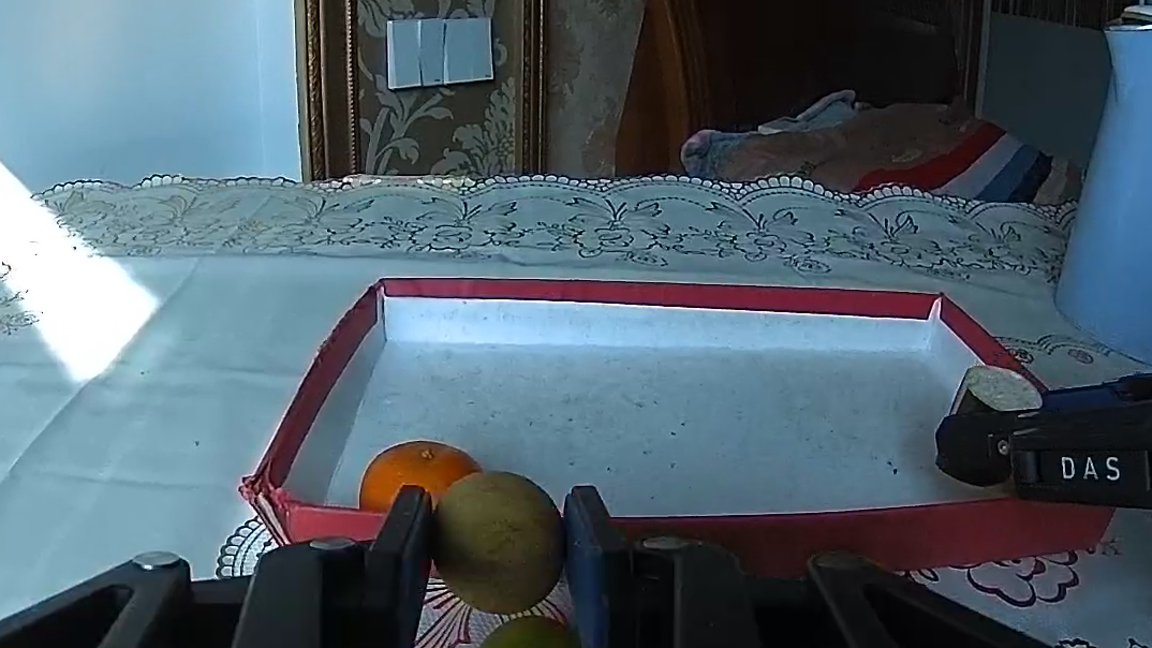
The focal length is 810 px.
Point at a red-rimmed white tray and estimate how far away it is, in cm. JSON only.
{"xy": [770, 424], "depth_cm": 34.3}
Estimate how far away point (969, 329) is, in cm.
37.1
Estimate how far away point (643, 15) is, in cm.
138.1
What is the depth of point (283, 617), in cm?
8.3
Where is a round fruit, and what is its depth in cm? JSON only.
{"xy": [496, 520], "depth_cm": 14.1}
